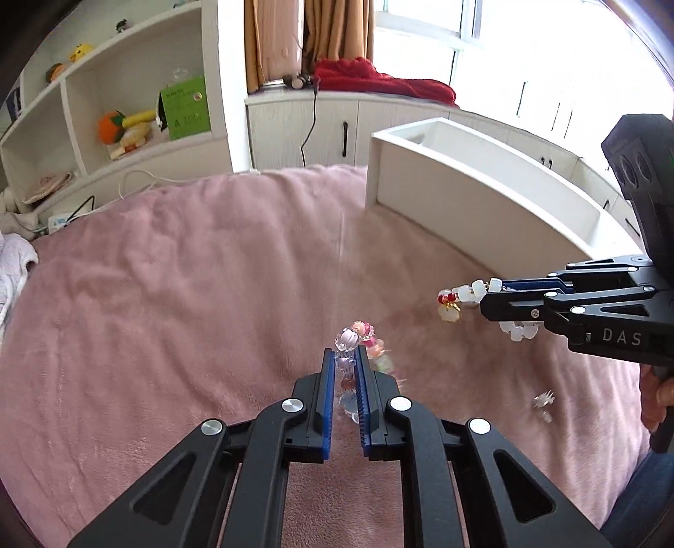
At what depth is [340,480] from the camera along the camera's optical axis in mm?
137

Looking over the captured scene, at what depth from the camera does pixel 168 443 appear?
0.138 meters

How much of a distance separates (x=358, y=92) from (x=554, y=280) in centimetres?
88.0

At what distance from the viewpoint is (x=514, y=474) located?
47mm

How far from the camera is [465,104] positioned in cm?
86.6

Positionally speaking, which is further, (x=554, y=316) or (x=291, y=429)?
(x=554, y=316)

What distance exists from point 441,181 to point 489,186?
56 millimetres

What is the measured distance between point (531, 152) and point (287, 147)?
1.143 meters

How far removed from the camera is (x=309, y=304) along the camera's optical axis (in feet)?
0.739

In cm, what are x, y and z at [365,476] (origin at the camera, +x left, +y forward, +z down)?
(-1.7, 13.9, 12.4)

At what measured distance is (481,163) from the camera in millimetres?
316

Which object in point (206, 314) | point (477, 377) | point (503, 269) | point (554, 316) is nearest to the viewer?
point (554, 316)

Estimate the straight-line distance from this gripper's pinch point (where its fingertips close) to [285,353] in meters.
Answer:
0.078

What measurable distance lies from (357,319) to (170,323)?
175 mm

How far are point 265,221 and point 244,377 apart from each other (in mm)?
189

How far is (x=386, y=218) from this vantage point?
1.009ft

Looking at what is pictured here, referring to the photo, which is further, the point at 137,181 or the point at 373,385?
the point at 137,181

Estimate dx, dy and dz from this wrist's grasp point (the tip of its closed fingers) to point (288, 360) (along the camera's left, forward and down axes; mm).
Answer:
(39, 61, 19)

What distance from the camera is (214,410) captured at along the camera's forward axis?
0.528 ft

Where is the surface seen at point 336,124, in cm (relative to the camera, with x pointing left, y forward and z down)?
(1.0, 72.2, -54.5)

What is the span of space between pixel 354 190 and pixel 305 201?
0.075 metres

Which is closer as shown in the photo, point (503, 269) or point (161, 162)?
point (503, 269)

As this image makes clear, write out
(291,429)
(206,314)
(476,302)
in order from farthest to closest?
(206,314), (476,302), (291,429)

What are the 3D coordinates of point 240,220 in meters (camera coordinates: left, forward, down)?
(0.123, 0.298, -0.087)

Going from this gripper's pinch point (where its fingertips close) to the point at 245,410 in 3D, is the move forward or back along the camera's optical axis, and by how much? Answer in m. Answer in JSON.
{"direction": "forward", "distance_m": 0.033}

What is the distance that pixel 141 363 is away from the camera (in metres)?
0.176

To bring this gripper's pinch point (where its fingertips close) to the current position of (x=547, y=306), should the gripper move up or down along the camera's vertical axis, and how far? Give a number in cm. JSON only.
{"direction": "up", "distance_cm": 2.7}
